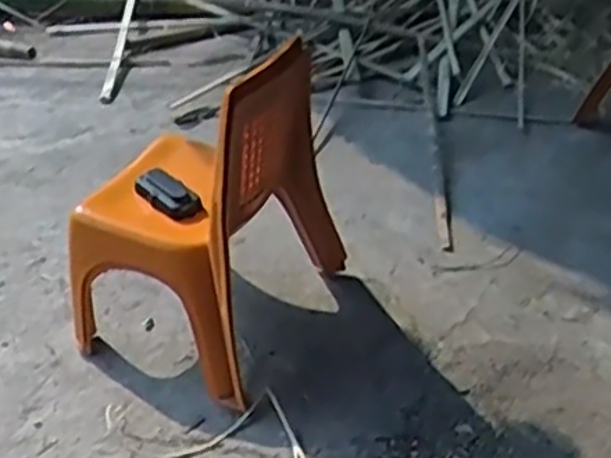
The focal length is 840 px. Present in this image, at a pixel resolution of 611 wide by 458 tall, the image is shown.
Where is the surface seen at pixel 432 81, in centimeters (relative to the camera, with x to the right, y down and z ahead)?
(41.3, -48.0, 273.8)

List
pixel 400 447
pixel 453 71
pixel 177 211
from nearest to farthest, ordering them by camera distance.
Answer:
pixel 400 447
pixel 177 211
pixel 453 71

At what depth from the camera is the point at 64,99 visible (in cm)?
231.2

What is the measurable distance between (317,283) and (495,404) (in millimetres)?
385

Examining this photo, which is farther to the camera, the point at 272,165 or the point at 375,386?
the point at 272,165

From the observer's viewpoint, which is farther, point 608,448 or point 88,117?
point 88,117

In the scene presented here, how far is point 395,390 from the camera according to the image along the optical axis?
47.38 inches

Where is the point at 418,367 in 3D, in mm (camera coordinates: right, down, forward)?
(169, 207, 1261)

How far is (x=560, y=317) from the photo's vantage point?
1.50 m

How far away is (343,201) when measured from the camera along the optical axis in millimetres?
1731

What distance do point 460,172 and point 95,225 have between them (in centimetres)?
104.7

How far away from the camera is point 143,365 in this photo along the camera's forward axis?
1.28 metres

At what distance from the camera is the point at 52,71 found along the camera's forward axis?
2558mm

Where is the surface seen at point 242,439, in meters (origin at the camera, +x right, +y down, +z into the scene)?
(-0.085, 0.283, 1.130)

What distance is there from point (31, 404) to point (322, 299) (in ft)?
1.61

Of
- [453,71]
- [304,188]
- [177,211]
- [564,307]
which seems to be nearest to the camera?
[177,211]

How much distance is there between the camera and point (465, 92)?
2.63 metres

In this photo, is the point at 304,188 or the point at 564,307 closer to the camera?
the point at 304,188

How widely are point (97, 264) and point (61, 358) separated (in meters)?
0.17

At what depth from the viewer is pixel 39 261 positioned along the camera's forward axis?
1.51 metres

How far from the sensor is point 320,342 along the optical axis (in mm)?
1295

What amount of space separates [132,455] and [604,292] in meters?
0.98

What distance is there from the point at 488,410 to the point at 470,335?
0.15 m
